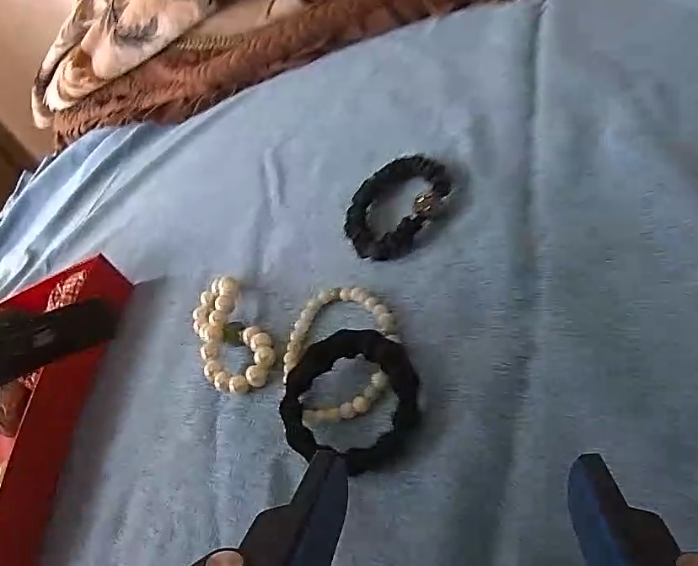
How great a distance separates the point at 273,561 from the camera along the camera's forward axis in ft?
0.26

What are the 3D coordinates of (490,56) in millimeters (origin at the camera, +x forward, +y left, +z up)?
(297, -83, 145)

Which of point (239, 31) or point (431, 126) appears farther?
point (239, 31)

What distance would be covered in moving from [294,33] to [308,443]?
1.293 feet

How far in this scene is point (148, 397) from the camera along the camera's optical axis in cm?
26.0

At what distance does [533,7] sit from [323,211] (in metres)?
0.22

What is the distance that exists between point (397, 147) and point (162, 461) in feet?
0.66

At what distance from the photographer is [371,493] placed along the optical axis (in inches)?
6.28

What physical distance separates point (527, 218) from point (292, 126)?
8.85 inches

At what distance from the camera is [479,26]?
0.34m

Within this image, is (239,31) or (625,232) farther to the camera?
(239,31)

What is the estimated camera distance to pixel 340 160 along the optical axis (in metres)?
0.30

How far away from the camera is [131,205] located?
0.45 meters

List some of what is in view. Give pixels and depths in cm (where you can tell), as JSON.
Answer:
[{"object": "big-bead pearl bracelet", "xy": [233, 341]}, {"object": "small-bead pearl bracelet", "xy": [343, 328]}, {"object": "red tray", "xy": [35, 446], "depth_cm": 25.7}, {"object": "black scrunchie", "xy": [351, 400], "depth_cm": 18.9}, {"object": "bead", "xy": [398, 206], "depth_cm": 24.3}]

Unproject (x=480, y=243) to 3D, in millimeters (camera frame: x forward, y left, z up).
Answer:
(203, -52, 16)

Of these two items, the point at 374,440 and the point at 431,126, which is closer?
the point at 374,440

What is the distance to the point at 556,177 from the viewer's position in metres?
0.20

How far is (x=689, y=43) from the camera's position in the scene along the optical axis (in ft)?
0.70
